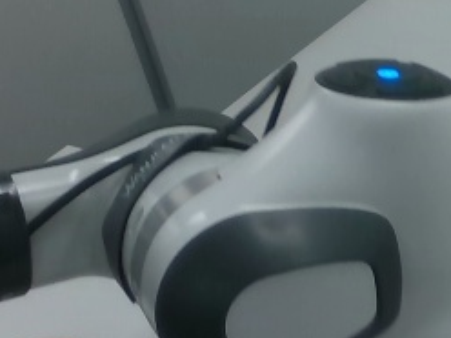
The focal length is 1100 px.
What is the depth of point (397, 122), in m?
0.488
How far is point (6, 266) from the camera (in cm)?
54.9
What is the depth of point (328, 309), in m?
0.485
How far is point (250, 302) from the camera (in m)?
0.472
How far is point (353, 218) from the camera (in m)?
0.490
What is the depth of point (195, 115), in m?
0.594
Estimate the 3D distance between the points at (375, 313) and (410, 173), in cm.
6.5
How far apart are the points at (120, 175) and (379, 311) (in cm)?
15.4
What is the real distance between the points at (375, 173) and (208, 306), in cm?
9.4
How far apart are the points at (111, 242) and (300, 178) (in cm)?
12.0
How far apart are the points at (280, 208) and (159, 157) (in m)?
0.094
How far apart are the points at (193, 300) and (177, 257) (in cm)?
2.0
